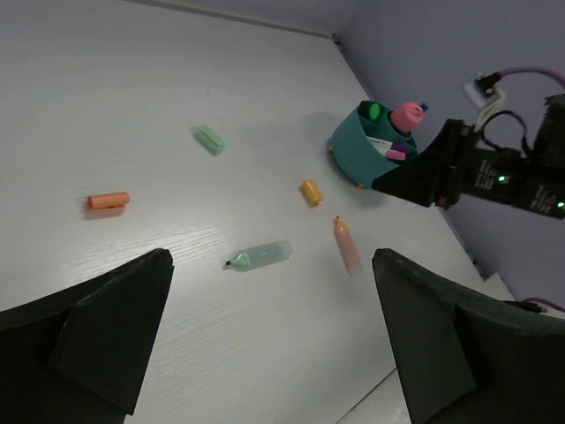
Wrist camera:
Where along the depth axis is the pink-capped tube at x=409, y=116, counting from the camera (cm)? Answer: I'd estimate 56.5 cm.
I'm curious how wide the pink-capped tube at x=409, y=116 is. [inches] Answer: I'd estimate 2.1 in.
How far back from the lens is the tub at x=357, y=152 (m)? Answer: It's roughly 0.591 m from the lens.
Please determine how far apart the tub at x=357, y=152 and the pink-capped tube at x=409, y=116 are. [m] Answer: It comes to 0.101 m.
